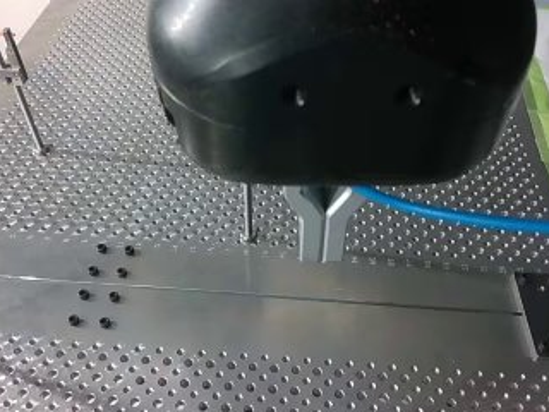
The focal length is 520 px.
Measured from the camera, the farther of point (114, 170) and point (412, 368) is point (114, 170).
Point (371, 309) and point (114, 170) sit about 36 cm from each other.
The distance from the camera to point (371, 309) is 53 cm.
The real-world distance between point (380, 335) and point (412, 368) is approximately 4 cm.
The distance from the camera to point (380, 335) is 51 cm.
